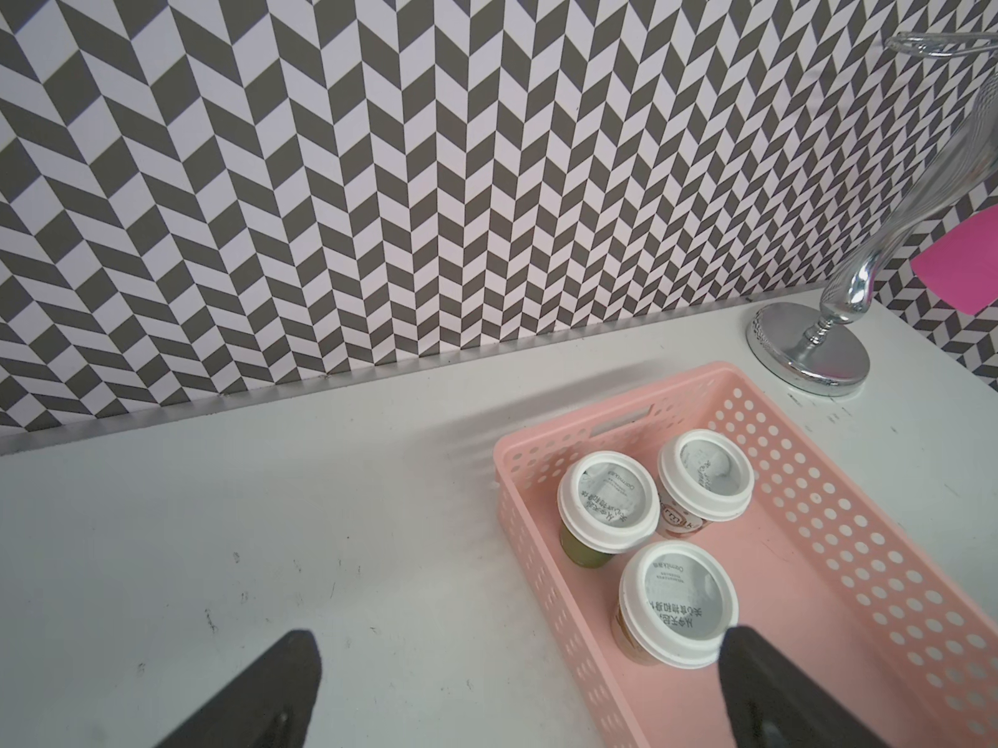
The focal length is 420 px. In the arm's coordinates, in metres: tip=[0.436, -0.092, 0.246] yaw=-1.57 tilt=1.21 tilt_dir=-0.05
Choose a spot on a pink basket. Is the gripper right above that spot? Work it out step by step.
Pink basket: pixel (843, 593)
Where the gripper would land: (456, 743)
Offset right in the image ≈ 0.314 m
Offset up in the image ≈ 0.092 m
Image right, in the arm's axes = (cos(yaw), sin(yaw)) = (cos(-1.57), sin(-1.57)) = (0.001, -1.000)
Image up, in the arm's axes = (-sin(yaw), cos(yaw)) = (1.000, 0.001)
Move = offset right × image right + offset up × image up = 0.314 × (0.001, -1.000) + 0.092 × (1.000, 0.001) = (0.092, -0.314) m
Goal = tip + move = (0.436, -0.092) + (0.092, -0.314) = (0.528, -0.406) m
Length of the move = √(0.092² + (-0.314)²) = 0.327 m
Lined up (within 0.02 m)? 0.327 ≥ 0.02, so no
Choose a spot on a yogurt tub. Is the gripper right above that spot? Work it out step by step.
Yogurt tub: pixel (610, 510)
Where the gripper would land: (456, 743)
Offset right in the image ≈ 0.101 m
Offset up in the image ≈ 0.120 m
Image right, in the arm's axes = (cos(yaw), sin(yaw)) = (cos(-1.57), sin(-1.57)) = (0.001, -1.000)
Image up, in the arm's axes = (-sin(yaw), cos(yaw)) = (1.000, 0.001)
Move = offset right × image right + offset up × image up = 0.101 × (0.001, -1.000) + 0.120 × (1.000, 0.001) = (0.120, -0.101) m
Goal = tip + move = (0.436, -0.092) + (0.120, -0.101) = (0.556, -0.193) m
Length of the move = √(0.120² + (-0.101)²) = 0.157 m
Lined up (within 0.02 m)? 0.157 ≥ 0.02, so no
